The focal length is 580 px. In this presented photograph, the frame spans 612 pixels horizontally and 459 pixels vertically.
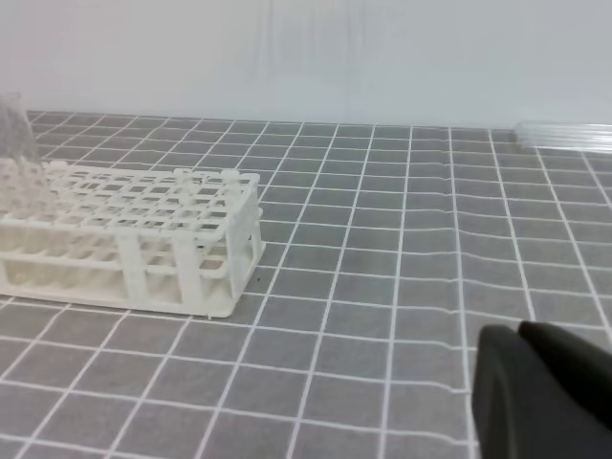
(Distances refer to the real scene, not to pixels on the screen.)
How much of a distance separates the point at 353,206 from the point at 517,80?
291mm

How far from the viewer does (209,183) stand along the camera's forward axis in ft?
1.488

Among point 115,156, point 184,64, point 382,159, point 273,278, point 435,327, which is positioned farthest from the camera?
point 184,64

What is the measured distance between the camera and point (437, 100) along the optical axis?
70.6cm

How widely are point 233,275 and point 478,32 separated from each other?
0.445 m

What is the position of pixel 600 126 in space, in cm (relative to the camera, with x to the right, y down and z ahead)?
(35.0, -13.7, 67.3)

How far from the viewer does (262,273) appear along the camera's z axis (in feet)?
1.453

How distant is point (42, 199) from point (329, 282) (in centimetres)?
21.3

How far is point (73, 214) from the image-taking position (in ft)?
1.321

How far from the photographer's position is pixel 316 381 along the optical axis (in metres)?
0.342

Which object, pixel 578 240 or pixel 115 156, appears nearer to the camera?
pixel 578 240

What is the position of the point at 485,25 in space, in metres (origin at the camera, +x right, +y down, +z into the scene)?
(0.211, -0.245, 0.652)

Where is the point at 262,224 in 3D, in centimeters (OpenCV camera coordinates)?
(-2.9, -1.9, 51.3)

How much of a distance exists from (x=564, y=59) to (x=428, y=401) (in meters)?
0.496

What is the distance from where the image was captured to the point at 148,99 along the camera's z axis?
2.630 ft

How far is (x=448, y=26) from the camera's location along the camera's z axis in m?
0.662

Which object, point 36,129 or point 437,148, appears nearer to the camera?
point 437,148

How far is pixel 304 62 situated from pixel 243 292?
1.312 feet

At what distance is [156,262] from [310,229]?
0.156m

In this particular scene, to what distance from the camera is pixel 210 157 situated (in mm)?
659

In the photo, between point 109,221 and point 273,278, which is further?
point 273,278

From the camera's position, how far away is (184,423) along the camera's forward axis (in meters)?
0.319

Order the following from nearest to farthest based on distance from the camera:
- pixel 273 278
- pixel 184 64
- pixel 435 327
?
1. pixel 435 327
2. pixel 273 278
3. pixel 184 64
